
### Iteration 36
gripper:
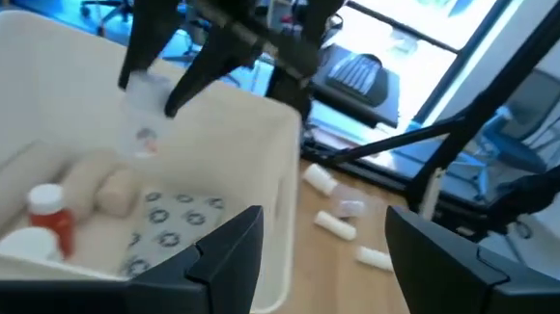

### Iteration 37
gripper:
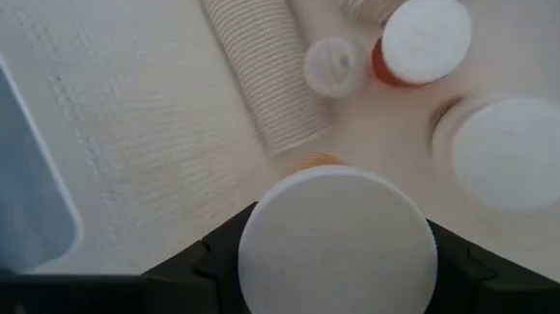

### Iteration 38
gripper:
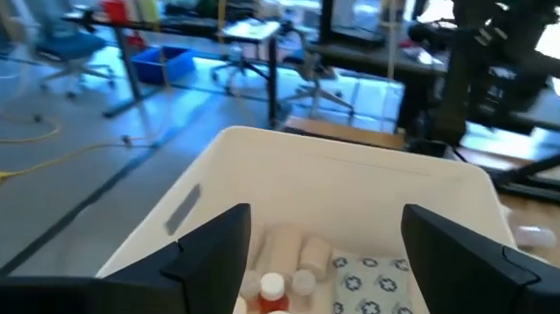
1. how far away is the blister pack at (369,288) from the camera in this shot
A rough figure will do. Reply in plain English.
Relative to the camera, the blister pack at (369,288) sits at a depth of 0.45 metres.
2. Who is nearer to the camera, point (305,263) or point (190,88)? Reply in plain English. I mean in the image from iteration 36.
In the depth comparison of point (305,263) and point (190,88), the closer one is point (190,88).
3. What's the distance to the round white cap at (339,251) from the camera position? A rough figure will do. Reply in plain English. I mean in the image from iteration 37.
The distance between the lens and the round white cap at (339,251) is 0.07 metres.
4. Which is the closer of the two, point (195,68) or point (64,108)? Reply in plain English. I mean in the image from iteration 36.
Of point (195,68) and point (64,108), the lower depth value goes to point (195,68).
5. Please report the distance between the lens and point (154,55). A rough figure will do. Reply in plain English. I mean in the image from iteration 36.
The depth of point (154,55) is 0.24 metres.
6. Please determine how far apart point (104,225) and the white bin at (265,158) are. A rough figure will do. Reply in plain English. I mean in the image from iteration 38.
The 3D distance between point (104,225) and the white bin at (265,158) comes to 1.57 metres.
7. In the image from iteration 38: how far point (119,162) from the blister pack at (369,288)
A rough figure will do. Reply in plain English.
The segment joining point (119,162) and the blister pack at (369,288) has a length of 2.12 metres.
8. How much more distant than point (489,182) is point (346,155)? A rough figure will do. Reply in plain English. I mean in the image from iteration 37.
The additional distance from the camera to point (346,155), beyond point (489,182), is 0.09 metres.
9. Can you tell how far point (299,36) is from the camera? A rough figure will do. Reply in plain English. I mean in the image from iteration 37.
As far as I can tell, point (299,36) is 0.19 metres from the camera.
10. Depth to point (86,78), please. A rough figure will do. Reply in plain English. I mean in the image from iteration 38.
Seen from the camera, point (86,78) lies at a depth of 3.26 metres.
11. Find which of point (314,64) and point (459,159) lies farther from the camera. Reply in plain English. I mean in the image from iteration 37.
Given point (314,64) and point (459,159), the farther one from the lens is point (314,64).
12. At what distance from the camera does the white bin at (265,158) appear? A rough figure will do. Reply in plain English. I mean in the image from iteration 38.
The distance between the camera and the white bin at (265,158) comes out to 0.49 metres.
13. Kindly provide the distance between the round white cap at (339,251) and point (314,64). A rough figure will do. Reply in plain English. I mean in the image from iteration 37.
Point (314,64) lies at a distance from the round white cap at (339,251) of about 0.13 metres.
